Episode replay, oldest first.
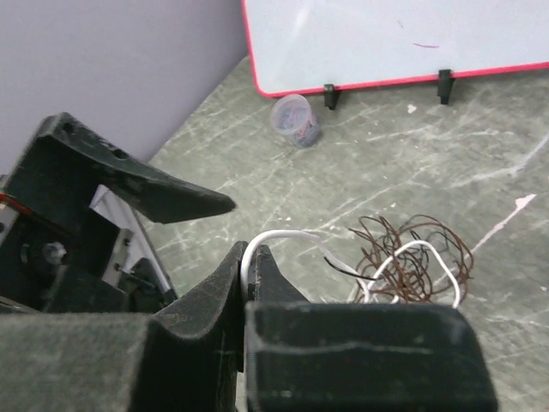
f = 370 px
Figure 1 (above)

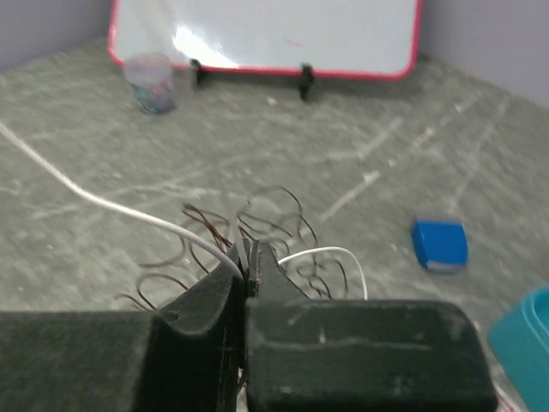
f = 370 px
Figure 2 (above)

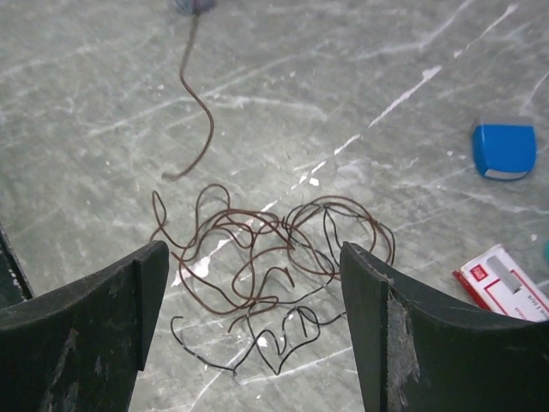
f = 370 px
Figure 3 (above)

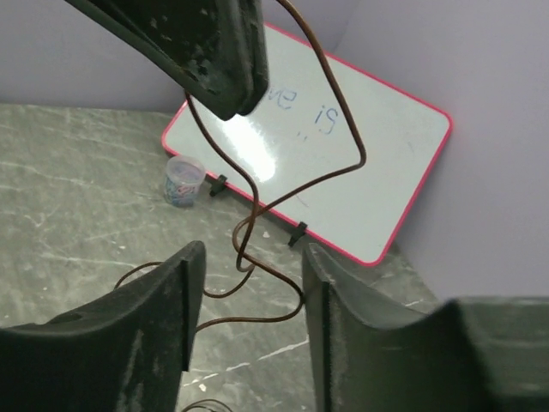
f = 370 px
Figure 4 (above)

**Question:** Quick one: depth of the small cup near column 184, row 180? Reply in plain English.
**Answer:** The small cup near column 184, row 180 sits about 0.547 meters away.

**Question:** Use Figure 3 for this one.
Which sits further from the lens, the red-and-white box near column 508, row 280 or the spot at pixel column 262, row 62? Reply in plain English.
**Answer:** The spot at pixel column 262, row 62, it's more distant.

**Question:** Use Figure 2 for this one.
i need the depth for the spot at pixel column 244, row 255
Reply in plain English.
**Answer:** It's 0.121 meters away.

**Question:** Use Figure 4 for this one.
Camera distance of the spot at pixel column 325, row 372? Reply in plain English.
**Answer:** 0.097 meters or so.

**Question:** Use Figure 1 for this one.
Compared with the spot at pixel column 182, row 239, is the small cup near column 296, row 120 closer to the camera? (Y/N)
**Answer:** Y.

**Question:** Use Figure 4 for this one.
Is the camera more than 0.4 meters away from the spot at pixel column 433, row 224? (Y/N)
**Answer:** Y.

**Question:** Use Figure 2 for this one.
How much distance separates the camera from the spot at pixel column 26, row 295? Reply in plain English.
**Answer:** Maybe 0.314 meters.

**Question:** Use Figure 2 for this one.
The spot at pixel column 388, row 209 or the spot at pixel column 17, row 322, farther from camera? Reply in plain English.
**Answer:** The spot at pixel column 388, row 209 is further.

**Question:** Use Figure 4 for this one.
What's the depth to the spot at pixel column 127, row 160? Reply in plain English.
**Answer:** Its depth is about 0.601 meters.

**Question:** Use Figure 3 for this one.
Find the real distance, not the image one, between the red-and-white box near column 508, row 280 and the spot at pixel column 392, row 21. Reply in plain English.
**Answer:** Roughly 0.287 meters in a straight line.

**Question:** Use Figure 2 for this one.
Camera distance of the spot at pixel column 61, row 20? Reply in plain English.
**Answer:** Estimated at 0.567 meters.

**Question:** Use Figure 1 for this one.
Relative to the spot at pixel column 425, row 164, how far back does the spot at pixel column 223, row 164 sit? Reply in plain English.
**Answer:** Approximately 0.158 meters.

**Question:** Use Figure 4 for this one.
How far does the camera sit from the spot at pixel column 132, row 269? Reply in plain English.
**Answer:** Approximately 0.471 meters.

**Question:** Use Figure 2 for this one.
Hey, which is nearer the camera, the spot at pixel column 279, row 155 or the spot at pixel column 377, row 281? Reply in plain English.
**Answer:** Closer: the spot at pixel column 377, row 281

